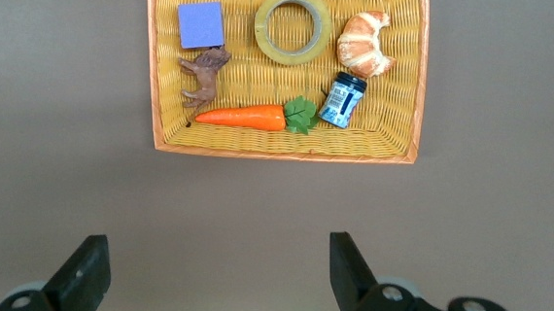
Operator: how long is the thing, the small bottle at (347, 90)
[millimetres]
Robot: about 76 mm
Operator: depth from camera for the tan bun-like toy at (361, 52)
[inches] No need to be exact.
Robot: about 22 in
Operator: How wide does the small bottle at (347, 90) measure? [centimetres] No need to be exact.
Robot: about 4 cm
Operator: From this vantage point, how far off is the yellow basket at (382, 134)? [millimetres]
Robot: about 603 mm
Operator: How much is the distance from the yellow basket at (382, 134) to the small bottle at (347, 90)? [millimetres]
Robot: about 106 mm
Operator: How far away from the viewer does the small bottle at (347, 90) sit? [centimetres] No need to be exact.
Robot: about 56 cm
